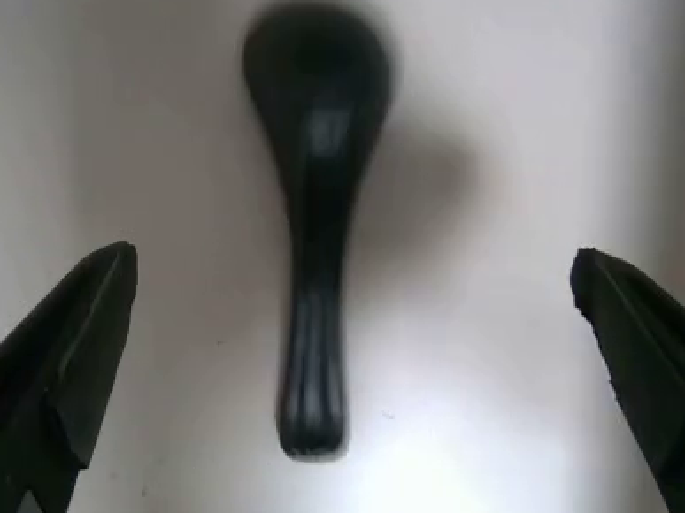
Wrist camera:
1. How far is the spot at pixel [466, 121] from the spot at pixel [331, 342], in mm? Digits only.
84
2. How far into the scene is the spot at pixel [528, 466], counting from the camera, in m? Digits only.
0.198
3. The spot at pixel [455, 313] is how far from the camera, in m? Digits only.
0.194
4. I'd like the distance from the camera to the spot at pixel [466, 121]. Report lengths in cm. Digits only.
19.0
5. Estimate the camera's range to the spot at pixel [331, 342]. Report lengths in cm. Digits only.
17.9
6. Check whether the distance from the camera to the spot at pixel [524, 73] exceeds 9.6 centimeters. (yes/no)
Yes
